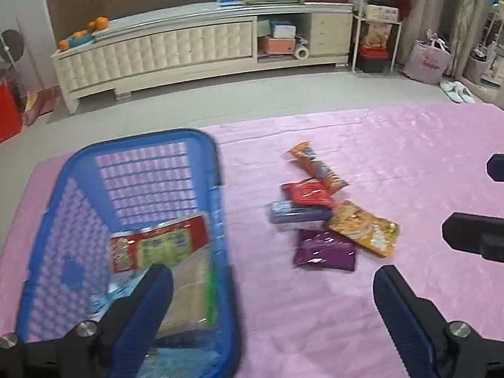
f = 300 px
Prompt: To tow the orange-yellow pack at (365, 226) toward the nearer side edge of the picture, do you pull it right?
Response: yes

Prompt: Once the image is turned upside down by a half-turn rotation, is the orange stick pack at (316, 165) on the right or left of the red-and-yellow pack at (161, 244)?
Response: left

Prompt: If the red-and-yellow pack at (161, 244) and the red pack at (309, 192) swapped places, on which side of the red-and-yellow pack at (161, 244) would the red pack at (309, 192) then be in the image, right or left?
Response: left

